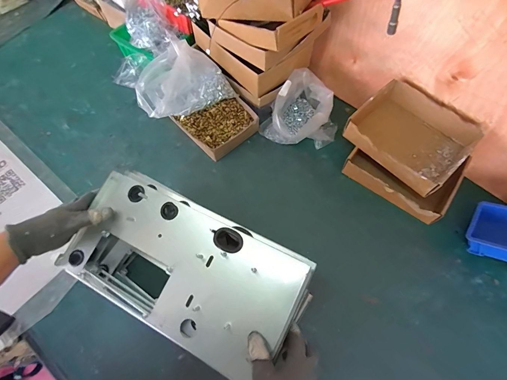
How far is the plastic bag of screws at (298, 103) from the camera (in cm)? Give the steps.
Endpoints: (297, 68), (296, 143)
Real size ≈ 17.5 cm
Size in pixels = √((297 − 296)² + (143 − 68)²) = 75 px
Focal length ≈ 290 px
Distance from the camera = focal length × real size / size in pixels = 290 × 17.5 / 75 = 67.7 cm
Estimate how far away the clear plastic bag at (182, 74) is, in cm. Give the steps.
Endpoints: (115, 80), (235, 93)
Real size ≈ 27.3 cm
Size in pixels = √((235 − 115)² + (93 − 80)²) = 121 px
Distance from the camera = focal length × real size / size in pixels = 290 × 27.3 / 121 = 65.4 cm
